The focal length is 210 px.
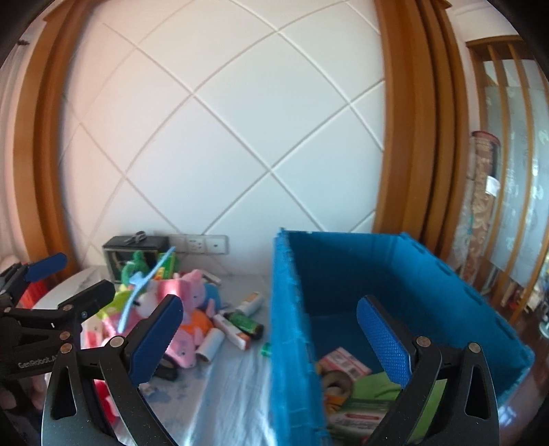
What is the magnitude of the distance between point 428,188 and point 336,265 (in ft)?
1.659

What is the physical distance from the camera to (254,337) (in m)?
0.530

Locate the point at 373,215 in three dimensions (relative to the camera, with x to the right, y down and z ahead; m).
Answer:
(0.438, -0.079, 0.825)

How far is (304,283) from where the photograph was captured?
0.602m

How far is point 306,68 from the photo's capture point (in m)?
0.590

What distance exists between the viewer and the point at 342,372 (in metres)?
0.352

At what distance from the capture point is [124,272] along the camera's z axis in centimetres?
55.1

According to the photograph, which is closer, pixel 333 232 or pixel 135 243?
pixel 333 232

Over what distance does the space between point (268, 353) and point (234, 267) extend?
1.436ft

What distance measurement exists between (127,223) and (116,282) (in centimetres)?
25.3

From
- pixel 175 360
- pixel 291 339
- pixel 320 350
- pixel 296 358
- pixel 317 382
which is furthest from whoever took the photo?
pixel 320 350

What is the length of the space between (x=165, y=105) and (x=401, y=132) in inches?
34.18

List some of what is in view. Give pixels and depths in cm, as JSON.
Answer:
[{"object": "green cloth", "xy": [381, 384], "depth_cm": 28.6}, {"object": "dark bottle", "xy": [245, 323], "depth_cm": 55.3}, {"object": "blue crate", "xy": [394, 274], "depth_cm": 56.0}]

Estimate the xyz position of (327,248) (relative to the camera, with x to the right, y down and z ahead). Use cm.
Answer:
(15.5, 3.8, 56.8)

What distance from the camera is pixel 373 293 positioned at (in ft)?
2.021

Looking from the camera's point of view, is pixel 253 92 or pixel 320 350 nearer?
pixel 320 350

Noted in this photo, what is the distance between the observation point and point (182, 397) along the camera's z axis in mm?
345

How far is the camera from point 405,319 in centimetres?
46.4
